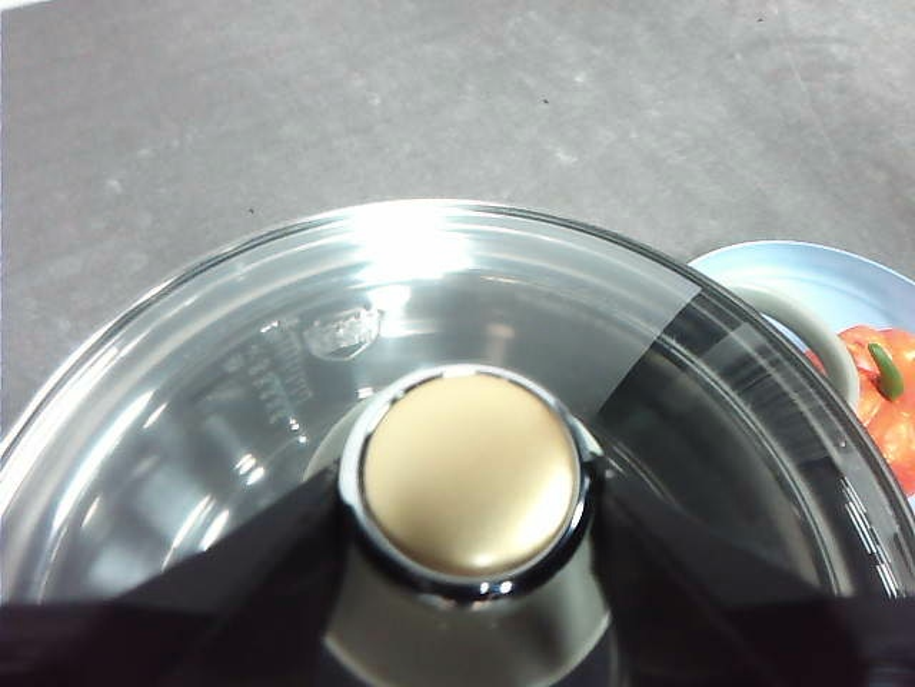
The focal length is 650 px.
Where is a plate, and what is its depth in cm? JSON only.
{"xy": [849, 289], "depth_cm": 38.0}
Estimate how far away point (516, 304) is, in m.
0.221
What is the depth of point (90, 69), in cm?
47.2
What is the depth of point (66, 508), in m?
0.179
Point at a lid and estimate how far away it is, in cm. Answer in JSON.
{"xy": [189, 425], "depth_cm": 20.4}
